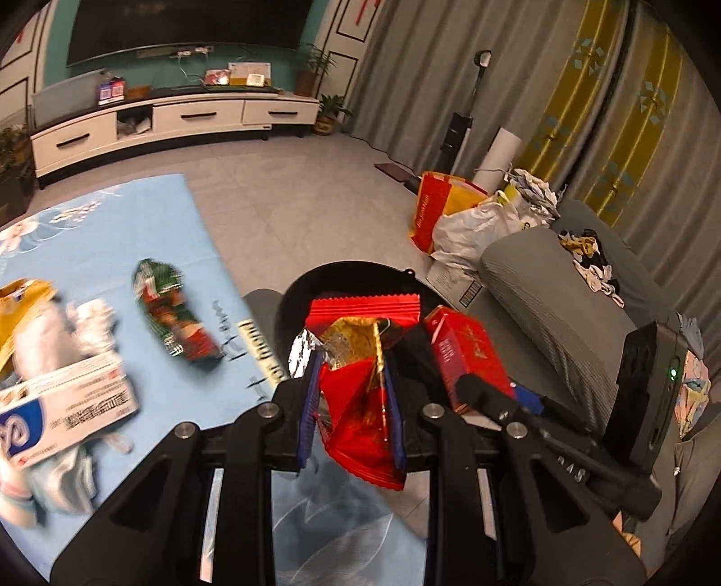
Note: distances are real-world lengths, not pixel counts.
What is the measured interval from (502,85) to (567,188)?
0.79 metres

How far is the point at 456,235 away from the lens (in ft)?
2.96

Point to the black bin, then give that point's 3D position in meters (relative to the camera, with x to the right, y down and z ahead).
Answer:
[361,267], at (0.016, -0.029, 0.346)

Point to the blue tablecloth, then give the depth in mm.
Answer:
(136, 226), 281 mm

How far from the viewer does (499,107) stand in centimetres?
131.7

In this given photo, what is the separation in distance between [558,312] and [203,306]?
68.3 cm

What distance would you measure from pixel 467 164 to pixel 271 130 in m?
1.46

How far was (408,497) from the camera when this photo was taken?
503 mm

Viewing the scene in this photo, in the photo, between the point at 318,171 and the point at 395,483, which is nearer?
the point at 395,483

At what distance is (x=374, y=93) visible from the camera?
2.01 meters

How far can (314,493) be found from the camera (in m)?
0.16

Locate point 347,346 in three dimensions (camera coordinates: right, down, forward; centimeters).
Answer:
(-0.1, 2.5, 12.3)

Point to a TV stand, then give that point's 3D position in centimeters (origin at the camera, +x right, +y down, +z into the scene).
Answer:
(181, 122), at (-100.6, -100.5, 121.1)

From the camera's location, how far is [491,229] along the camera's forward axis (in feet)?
2.72

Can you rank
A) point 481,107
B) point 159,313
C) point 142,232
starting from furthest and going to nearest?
point 481,107, point 142,232, point 159,313

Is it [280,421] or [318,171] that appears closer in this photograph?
[280,421]

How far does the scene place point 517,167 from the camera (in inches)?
54.95

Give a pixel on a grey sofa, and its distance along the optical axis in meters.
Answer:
(564, 307), 0.526 meters

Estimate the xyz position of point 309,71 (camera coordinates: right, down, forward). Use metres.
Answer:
(-0.304, -1.677, 1.626)

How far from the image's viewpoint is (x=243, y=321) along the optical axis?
9.72 inches

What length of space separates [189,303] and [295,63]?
2.22 metres

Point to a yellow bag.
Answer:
[23,312]
